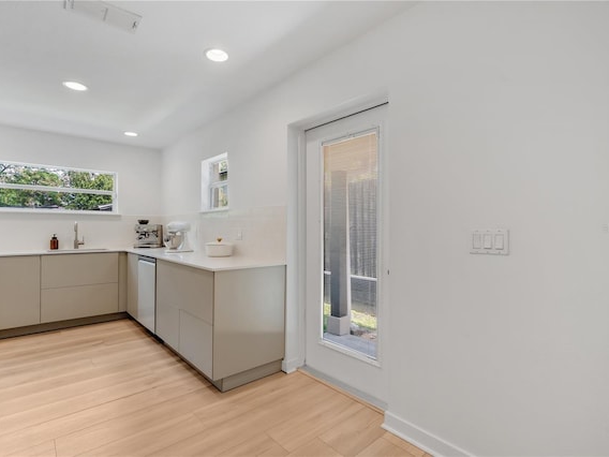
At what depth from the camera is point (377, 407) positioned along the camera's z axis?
2077mm

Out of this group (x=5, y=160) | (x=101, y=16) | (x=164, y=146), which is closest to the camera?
(x=101, y=16)

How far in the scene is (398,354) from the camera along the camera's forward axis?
184 cm

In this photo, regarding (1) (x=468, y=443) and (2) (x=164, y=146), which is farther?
(2) (x=164, y=146)

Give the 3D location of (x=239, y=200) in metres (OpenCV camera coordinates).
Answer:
(-0.64, -0.28, 3.12)

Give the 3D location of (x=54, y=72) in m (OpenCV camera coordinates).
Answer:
(-1.98, -1.24, 2.49)

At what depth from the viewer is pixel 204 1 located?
173cm

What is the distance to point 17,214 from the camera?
3.80 metres

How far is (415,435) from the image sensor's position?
1.74 m

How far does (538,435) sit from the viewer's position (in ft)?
4.44

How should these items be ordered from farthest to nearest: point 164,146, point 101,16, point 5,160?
point 164,146, point 5,160, point 101,16

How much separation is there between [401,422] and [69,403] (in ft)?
6.94

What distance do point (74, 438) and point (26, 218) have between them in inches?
129

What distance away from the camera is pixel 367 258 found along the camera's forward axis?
2.20 meters

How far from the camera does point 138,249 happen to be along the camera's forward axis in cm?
409

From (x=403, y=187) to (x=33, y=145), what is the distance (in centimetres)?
450

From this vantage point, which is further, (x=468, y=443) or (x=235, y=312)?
(x=235, y=312)

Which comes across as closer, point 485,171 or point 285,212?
point 485,171

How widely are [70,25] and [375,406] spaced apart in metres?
3.06

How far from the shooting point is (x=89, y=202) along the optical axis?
431 centimetres

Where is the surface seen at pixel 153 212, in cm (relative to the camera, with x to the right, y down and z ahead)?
(-228, -24, 479)

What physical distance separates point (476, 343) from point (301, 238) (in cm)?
148

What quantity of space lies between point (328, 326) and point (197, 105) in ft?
7.95
